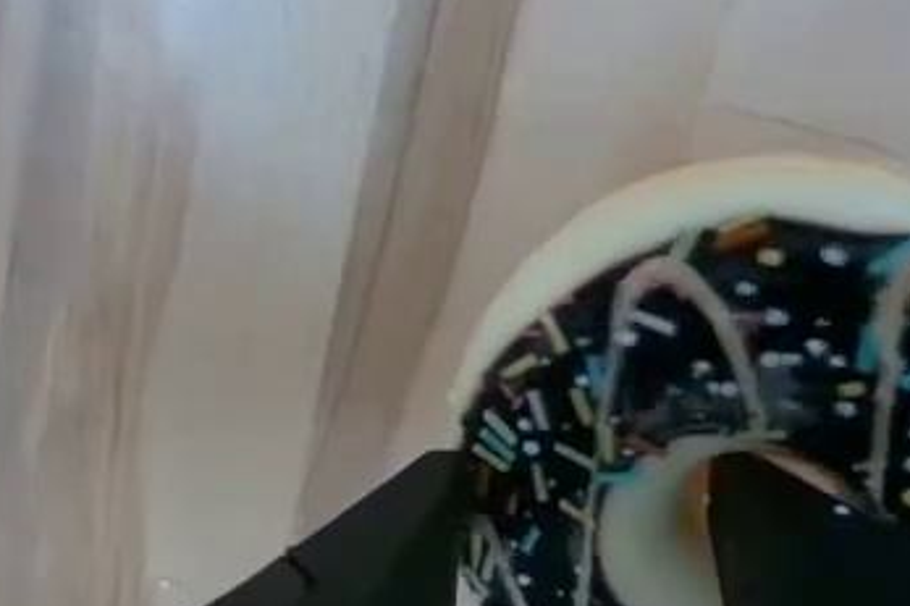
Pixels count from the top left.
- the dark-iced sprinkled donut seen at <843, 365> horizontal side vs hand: Right.
